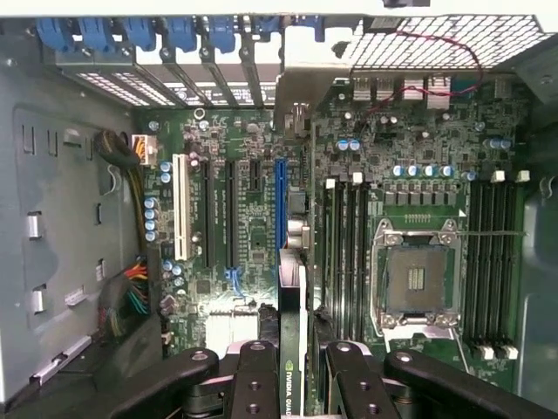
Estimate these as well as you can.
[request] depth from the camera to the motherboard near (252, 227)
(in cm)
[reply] 29.1 cm
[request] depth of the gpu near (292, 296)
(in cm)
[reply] 13.0 cm
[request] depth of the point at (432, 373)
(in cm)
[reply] 9.0 cm
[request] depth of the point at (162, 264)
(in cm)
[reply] 29.0 cm
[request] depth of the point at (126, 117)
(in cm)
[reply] 27.4 cm
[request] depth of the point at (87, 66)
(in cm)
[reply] 17.8 cm
